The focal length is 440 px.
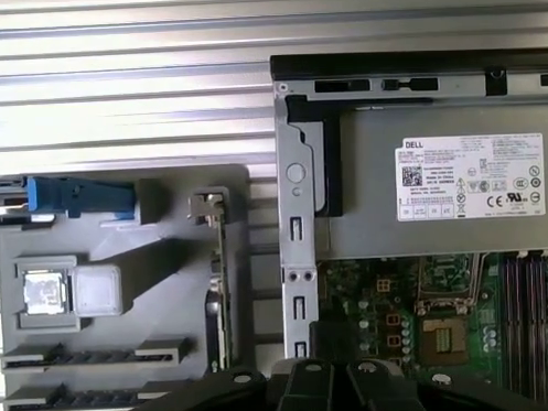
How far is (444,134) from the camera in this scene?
219 millimetres

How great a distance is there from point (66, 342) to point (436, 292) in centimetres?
31.8

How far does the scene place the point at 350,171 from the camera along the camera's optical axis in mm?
221

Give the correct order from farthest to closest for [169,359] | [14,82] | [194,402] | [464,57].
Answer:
[14,82]
[169,359]
[464,57]
[194,402]

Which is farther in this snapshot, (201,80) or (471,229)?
(201,80)

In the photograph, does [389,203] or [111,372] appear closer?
[389,203]

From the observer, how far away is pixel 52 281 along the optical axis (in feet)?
1.218

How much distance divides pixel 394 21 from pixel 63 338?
39.6 centimetres

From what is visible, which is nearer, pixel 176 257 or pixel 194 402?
pixel 194 402

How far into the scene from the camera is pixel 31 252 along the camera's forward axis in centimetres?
38.2

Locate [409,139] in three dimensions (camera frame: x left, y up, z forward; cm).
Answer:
(-7.0, 3.4, 21.9)

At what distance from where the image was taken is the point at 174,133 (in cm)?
38.2

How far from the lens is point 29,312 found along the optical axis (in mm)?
373

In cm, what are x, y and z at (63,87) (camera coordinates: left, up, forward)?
(18.3, 10.3, 38.7)

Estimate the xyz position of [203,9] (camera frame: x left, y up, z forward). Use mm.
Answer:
(61, 170, 379)

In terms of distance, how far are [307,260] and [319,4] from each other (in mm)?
261

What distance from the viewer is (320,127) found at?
0.685 feet

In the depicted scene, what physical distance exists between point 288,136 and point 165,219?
201 millimetres

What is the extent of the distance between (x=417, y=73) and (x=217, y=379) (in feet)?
0.556

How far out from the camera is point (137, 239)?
1.239ft

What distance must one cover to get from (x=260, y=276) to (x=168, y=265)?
0.079m

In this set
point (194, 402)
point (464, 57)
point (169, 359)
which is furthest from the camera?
point (169, 359)

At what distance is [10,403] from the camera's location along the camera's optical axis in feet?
1.197
